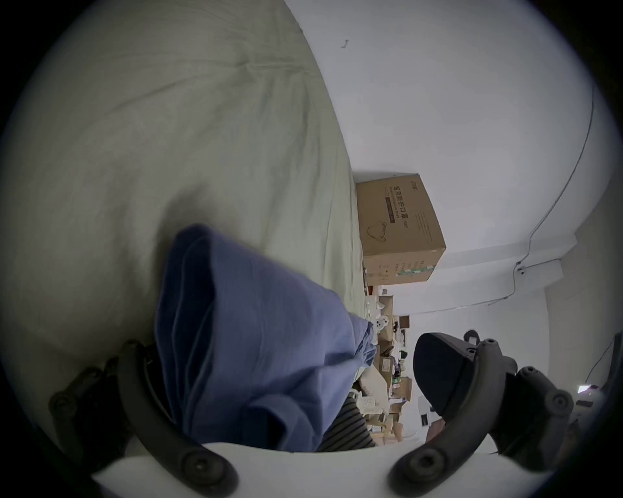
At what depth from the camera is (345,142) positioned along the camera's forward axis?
3.262ft

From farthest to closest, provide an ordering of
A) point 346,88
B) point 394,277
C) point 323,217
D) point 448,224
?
1. point 448,224
2. point 394,277
3. point 346,88
4. point 323,217

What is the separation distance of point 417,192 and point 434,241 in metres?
0.39

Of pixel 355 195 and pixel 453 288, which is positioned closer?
pixel 355 195

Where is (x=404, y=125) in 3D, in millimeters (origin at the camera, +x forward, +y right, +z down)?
(825, 540, -724)

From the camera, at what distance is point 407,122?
80.7cm

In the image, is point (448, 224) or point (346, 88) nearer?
point (346, 88)

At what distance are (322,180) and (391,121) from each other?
0.92m

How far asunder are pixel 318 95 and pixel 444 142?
99.0cm

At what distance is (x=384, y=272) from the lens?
1142 mm

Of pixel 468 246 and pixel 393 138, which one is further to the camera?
pixel 468 246

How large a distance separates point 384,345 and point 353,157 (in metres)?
1.80

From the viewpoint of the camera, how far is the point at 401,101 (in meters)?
0.70

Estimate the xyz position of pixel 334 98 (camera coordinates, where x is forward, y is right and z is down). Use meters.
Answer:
(0.746, 0.116, -0.789)

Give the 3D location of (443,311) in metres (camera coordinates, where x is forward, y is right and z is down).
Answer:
(2.467, 2.196, 1.024)

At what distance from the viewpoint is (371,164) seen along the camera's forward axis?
3.670ft

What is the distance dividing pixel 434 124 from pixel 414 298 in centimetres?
274.1

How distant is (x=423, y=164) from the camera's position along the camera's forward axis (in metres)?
1.04

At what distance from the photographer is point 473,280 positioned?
7.962ft

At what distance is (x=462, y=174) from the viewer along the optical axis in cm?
102.3

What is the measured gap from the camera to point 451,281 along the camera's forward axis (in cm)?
254.2

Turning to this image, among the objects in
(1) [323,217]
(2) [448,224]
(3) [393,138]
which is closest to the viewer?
(1) [323,217]

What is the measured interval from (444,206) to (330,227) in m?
1.60
